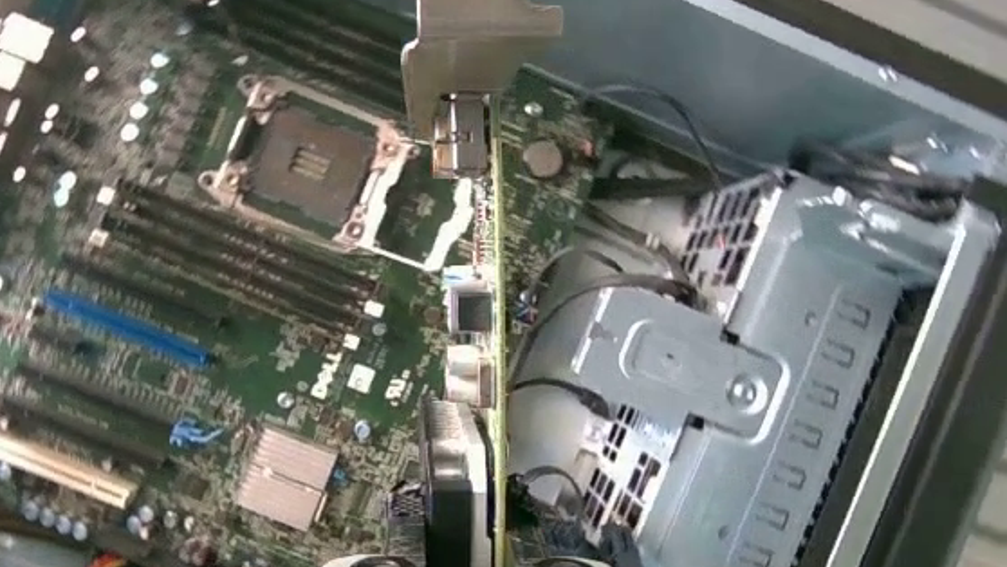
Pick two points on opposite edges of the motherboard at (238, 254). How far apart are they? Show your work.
Real span ≈ 31.2 cm
Edges: (113, 538), (352, 0)
Apparent span = √((352 - 113)² + (538 - 0)²) = 589 px
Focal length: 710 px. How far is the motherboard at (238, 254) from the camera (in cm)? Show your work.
Depth = focal length × real span / apparent span = 710 × 31.2 / 589 = 37.6 cm
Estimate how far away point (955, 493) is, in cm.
23.7
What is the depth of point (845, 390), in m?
0.306
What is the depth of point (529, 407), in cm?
39.4
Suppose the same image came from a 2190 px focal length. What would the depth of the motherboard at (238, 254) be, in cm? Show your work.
Depth = focal length × real span / apparent span = 2190 × 31.2 / 589 = 116.0 cm
